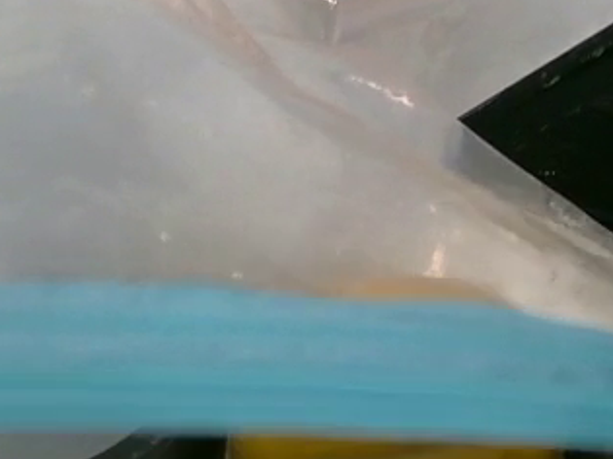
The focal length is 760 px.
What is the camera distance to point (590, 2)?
0.21 metres

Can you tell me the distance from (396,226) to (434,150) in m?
0.02

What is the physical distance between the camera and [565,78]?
0.14 m

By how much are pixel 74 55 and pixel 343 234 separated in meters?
0.06

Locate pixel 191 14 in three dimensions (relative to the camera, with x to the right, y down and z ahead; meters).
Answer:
(-0.021, -0.041, 0.155)

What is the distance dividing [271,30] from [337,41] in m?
0.02

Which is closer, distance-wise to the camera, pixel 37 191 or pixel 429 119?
pixel 37 191

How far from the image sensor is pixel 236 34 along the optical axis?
0.16 meters

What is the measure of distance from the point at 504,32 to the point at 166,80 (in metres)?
0.09

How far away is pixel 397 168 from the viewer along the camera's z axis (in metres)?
0.18

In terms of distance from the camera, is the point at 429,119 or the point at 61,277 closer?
the point at 61,277

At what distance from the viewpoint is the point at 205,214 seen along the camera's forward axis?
155 mm

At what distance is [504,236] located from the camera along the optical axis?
179mm

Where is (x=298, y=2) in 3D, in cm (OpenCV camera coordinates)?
(-0.1, -4.7, 16.7)

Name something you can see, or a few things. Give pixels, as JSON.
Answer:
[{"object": "blue zip strip", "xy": [263, 358]}]

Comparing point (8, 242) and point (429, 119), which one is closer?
point (8, 242)

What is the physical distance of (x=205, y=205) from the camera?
155 millimetres

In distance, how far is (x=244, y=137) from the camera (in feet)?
0.52
